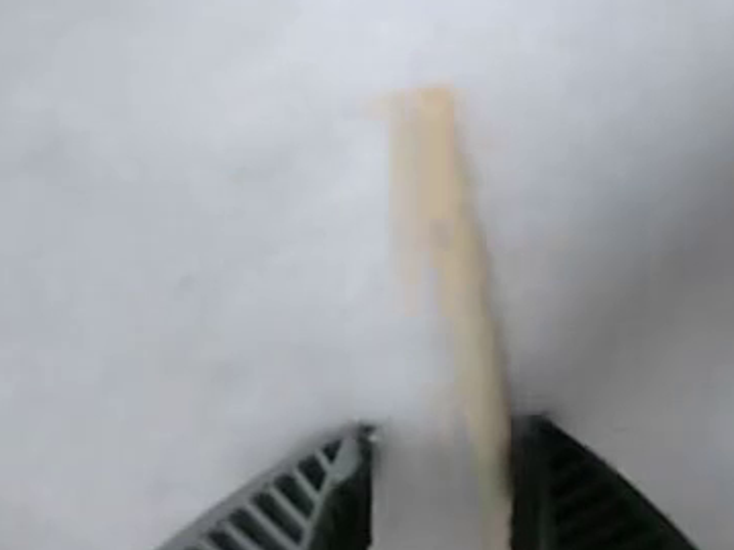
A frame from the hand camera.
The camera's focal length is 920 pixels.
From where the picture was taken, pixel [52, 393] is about 0.12 m away.
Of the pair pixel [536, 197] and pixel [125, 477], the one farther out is pixel [125, 477].
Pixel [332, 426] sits 0.13 m from the camera.
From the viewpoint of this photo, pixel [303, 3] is 0.09 m away.
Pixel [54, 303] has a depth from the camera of 0.11 m.
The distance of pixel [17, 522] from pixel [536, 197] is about 0.09 m.
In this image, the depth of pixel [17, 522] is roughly 0.13 m.
